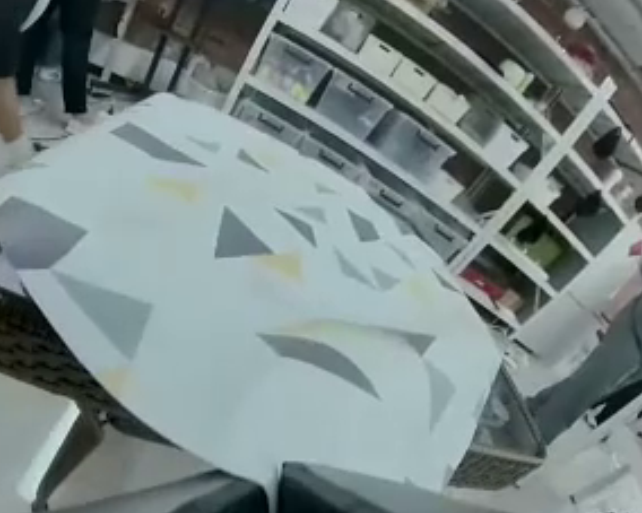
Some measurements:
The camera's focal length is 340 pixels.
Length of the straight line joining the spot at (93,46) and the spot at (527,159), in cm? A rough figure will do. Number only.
375
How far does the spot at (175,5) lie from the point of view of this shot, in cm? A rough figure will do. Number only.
205
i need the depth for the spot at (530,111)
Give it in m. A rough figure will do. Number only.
2.04
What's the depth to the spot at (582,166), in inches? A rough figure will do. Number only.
85
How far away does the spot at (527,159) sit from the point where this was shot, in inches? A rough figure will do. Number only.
105
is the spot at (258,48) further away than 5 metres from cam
no
